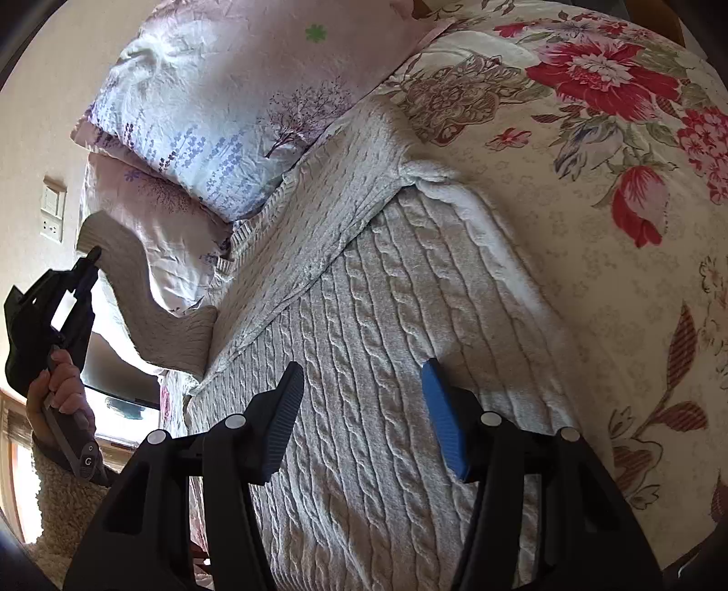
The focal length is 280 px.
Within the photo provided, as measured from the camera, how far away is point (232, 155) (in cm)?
30.1

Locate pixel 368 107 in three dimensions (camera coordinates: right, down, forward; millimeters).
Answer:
(4, -171, 215)

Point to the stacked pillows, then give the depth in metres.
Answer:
(218, 117), 0.254 metres

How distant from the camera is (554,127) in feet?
0.368

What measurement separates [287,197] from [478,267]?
0.878 feet

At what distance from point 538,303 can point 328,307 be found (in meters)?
0.130

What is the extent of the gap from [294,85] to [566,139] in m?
0.280

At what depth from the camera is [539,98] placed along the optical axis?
0.409 ft

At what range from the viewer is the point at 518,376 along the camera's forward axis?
0.300ft

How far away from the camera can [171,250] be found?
36.5 cm

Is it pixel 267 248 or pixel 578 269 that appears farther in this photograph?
pixel 267 248

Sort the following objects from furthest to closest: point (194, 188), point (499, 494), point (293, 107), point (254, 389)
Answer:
point (194, 188) → point (293, 107) → point (254, 389) → point (499, 494)

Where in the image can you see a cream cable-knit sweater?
(364, 364)

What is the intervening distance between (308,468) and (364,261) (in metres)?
0.138

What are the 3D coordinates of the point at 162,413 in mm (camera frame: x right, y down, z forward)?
(-547, 320, 566)

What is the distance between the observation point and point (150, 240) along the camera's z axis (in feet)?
1.128

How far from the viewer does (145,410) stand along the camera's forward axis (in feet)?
2.717

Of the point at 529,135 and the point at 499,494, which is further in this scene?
the point at 529,135

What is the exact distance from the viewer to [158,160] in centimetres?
29.2
